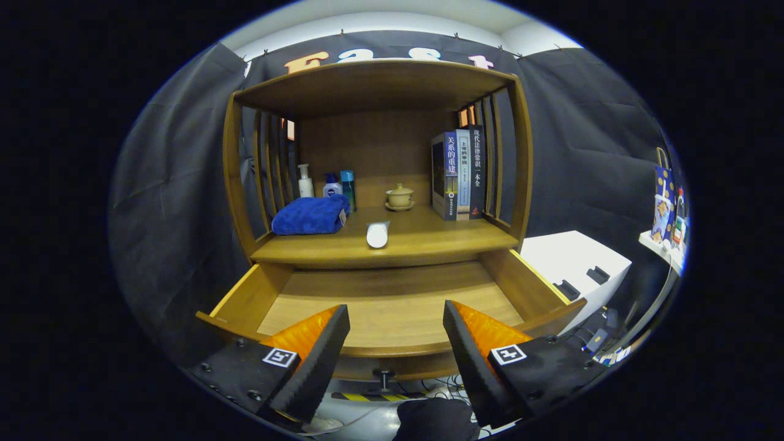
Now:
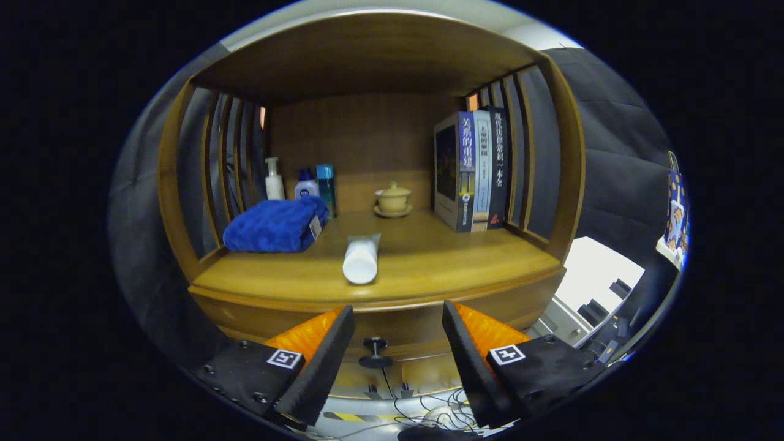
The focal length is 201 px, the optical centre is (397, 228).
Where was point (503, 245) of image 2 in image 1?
[479, 229]
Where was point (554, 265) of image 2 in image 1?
[513, 242]
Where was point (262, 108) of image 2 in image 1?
[291, 122]
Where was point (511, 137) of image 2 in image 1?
[487, 147]
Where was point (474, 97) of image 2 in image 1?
[464, 111]
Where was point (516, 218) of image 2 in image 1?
[491, 210]
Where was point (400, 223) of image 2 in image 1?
[405, 214]
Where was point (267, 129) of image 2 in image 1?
[297, 140]
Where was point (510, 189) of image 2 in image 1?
[487, 188]
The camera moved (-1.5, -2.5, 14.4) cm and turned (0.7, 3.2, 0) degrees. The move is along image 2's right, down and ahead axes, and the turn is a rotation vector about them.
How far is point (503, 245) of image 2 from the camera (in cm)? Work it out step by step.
In image 1: (479, 229)
Lens distortion: too large to triangulate
Depth ≈ 29.6 cm
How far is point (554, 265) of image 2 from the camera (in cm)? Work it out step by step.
In image 1: (513, 242)
Lens distortion: too large to triangulate
Depth ≈ 22.1 cm
